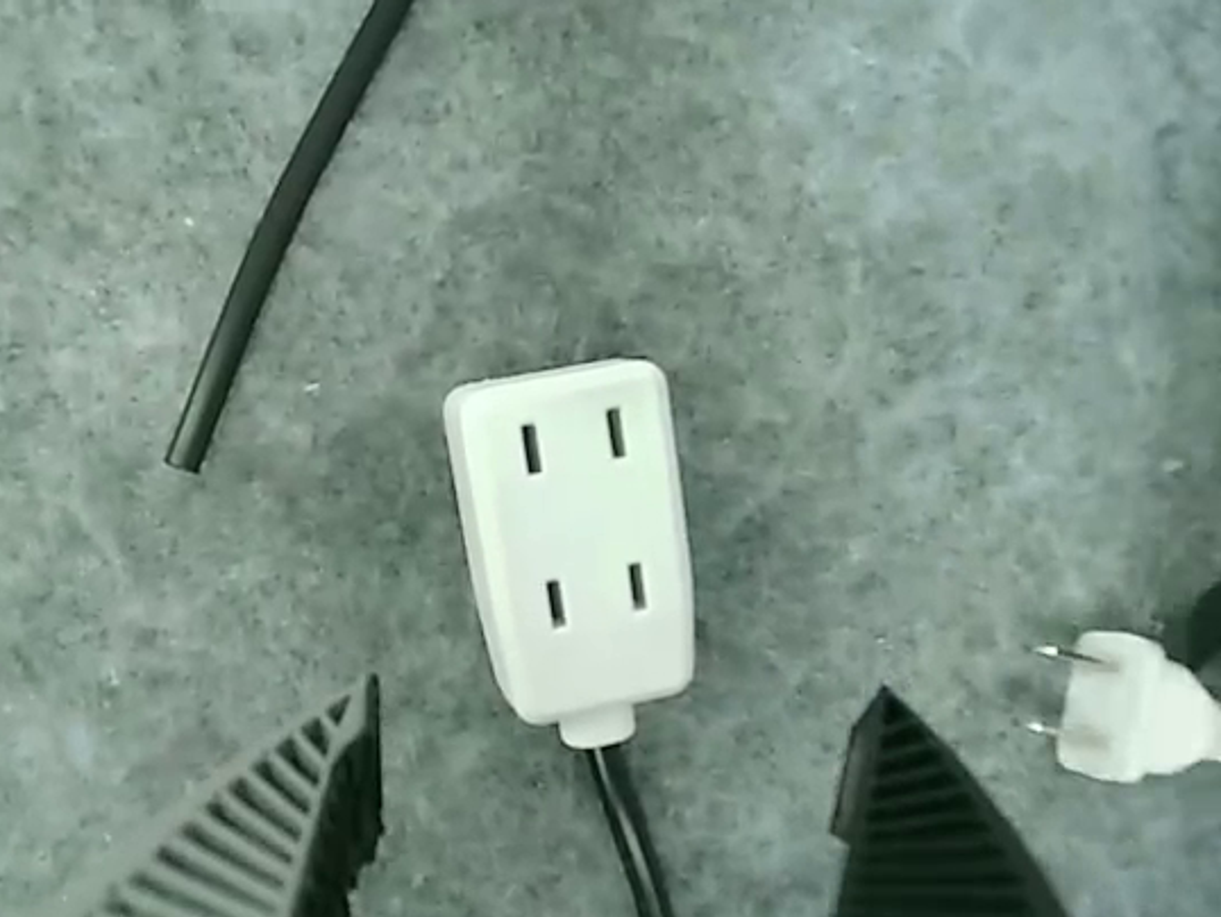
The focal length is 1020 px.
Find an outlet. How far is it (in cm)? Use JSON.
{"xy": [570, 548], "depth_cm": 14.2}
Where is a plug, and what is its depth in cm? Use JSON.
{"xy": [1131, 711], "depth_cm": 16.6}
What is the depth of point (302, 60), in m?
0.16
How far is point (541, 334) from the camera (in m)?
0.16
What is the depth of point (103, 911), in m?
0.08
